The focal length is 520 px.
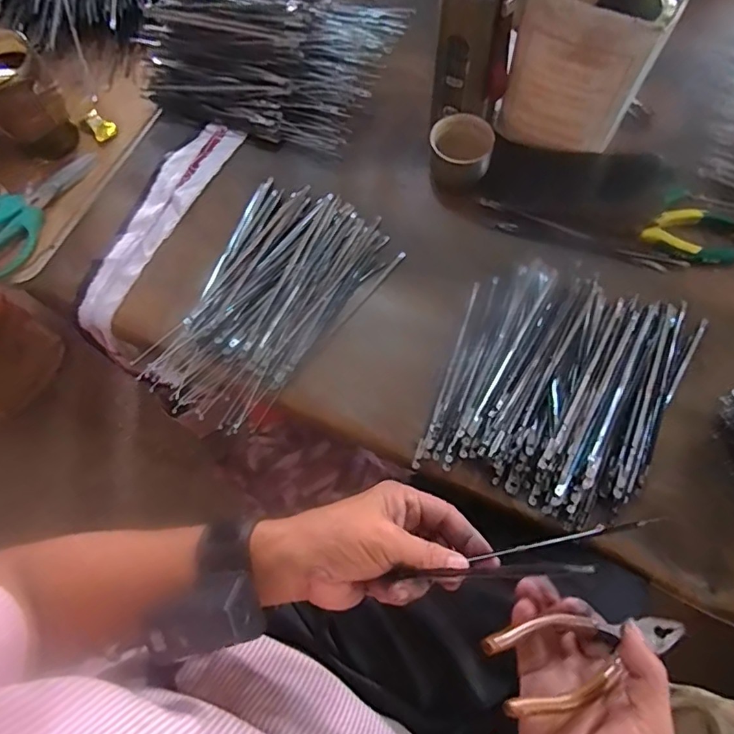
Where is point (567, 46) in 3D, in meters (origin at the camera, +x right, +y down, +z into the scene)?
(0.173, -0.276, 0.459)

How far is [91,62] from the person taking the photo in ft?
2.238

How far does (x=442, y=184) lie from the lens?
0.573 m

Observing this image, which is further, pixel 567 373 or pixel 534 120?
pixel 534 120

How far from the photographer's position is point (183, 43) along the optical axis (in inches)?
23.70

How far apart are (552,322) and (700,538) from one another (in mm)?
215

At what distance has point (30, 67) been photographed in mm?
538

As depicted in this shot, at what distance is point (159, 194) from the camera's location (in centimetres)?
58.1

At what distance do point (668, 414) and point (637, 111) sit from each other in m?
0.359

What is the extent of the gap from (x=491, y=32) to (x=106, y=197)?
1.441 feet

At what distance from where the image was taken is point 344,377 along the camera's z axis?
51.4 centimetres

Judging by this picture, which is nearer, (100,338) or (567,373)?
(567,373)

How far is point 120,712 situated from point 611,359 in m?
0.436

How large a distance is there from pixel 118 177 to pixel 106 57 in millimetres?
204

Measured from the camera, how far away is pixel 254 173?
0.599 meters

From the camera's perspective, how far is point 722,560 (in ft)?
1.374

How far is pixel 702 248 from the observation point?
51.2cm

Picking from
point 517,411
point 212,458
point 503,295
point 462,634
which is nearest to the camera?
point 462,634

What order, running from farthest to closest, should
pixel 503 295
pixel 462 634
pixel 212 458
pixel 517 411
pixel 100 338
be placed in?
pixel 212 458 → pixel 100 338 → pixel 503 295 → pixel 517 411 → pixel 462 634

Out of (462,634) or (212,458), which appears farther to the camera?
(212,458)

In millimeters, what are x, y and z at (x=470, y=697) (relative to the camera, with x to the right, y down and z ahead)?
(79, 254, 392)

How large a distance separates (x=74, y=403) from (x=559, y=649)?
1.160 metres

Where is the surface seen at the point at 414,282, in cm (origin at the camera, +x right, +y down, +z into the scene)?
(4.8, -8.5, 53.3)
